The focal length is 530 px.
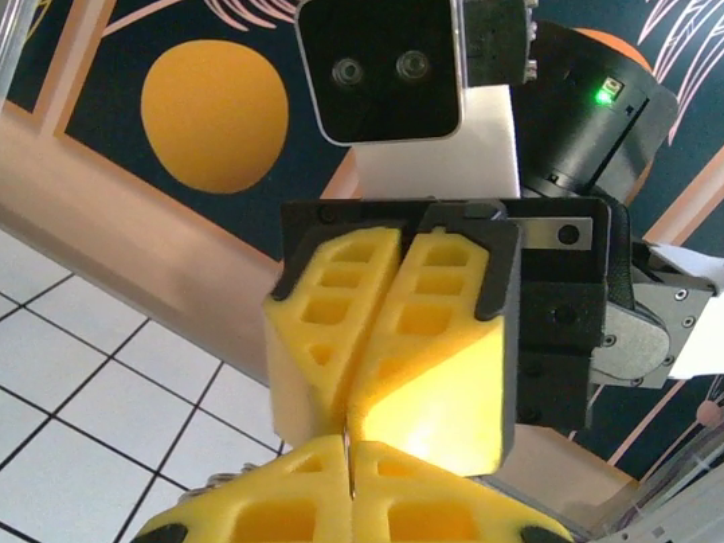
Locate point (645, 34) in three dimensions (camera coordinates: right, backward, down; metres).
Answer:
(0.298, -0.567, -0.250)

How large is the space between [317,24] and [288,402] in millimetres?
97

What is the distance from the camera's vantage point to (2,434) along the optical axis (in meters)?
0.39

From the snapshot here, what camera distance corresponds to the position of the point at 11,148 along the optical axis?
0.64 metres

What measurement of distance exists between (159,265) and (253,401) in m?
0.23

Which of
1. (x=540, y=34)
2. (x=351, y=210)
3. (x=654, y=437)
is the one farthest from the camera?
(x=654, y=437)

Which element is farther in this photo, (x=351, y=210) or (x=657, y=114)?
(x=657, y=114)

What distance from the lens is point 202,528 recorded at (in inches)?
2.46

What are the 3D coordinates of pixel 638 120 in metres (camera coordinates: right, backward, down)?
(0.110, -0.214, -0.060)

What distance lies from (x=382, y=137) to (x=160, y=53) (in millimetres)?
546

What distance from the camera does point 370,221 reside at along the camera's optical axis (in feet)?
0.53

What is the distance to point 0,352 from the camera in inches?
17.85

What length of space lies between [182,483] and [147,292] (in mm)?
321

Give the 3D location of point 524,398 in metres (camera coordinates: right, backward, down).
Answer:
(0.049, -0.162, 0.038)

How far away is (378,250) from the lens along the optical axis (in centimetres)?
13.3

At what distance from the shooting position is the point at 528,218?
15.9 cm

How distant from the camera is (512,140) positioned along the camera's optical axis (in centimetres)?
15.3

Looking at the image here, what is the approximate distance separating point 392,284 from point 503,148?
0.06 metres

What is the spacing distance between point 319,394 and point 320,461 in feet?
0.05

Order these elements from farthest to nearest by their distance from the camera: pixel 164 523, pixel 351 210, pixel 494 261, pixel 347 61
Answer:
pixel 351 210
pixel 347 61
pixel 494 261
pixel 164 523

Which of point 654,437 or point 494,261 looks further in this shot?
point 654,437

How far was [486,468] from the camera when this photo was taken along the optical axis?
10.9 cm

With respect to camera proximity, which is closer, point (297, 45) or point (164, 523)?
point (164, 523)
